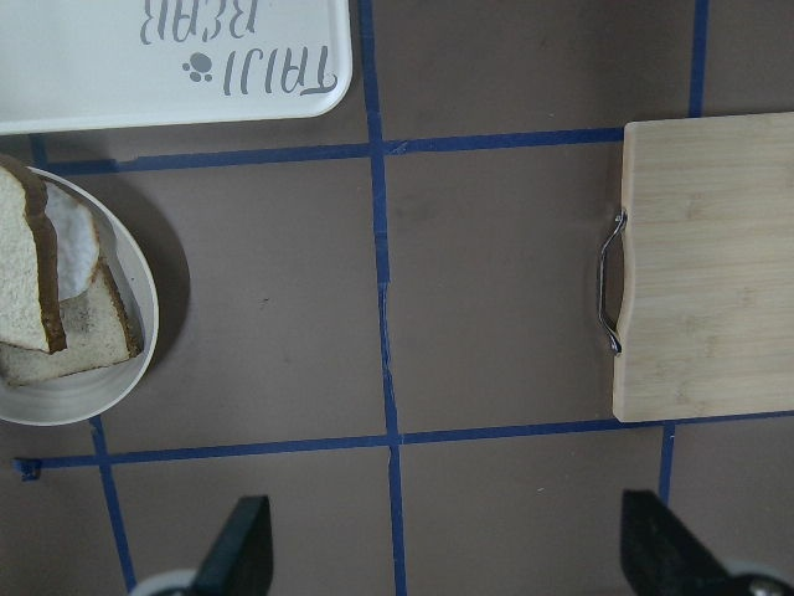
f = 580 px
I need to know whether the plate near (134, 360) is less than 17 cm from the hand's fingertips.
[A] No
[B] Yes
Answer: A
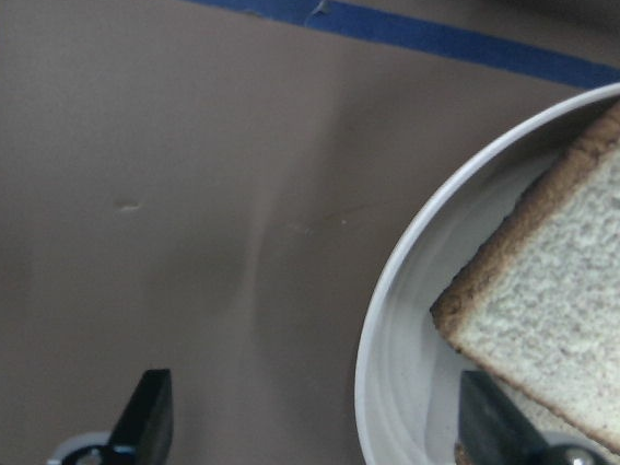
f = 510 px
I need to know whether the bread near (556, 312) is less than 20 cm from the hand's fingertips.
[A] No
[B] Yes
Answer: B
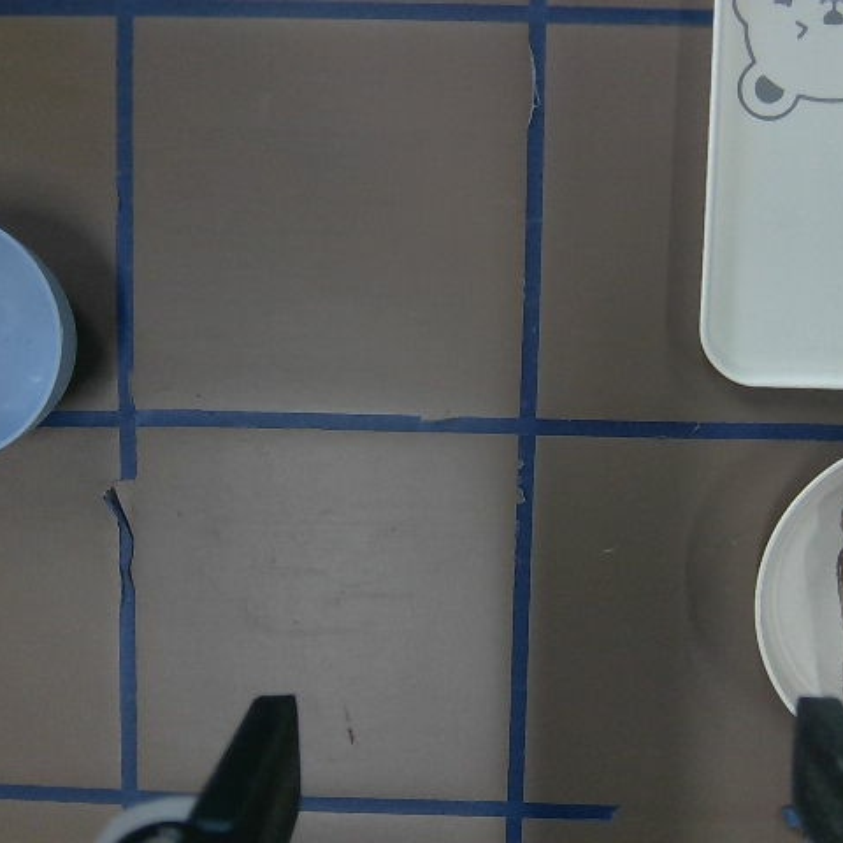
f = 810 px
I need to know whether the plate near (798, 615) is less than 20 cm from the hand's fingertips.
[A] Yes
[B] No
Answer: B
